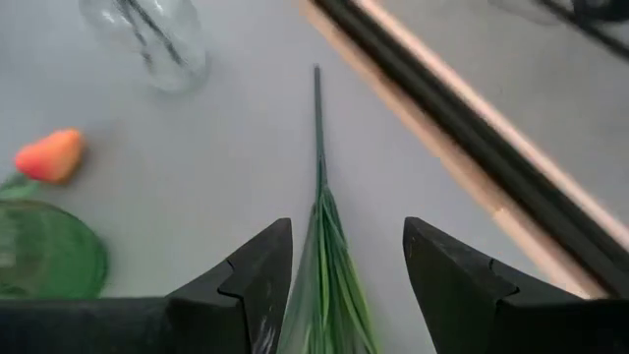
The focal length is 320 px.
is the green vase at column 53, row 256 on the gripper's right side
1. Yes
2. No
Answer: 2
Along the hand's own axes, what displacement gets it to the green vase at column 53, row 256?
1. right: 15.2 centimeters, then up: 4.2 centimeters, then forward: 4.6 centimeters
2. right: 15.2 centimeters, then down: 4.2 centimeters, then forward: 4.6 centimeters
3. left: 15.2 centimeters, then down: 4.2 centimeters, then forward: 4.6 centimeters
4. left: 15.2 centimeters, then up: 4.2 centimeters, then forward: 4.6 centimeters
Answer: 3
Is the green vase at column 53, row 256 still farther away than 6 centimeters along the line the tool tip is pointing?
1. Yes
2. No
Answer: 2
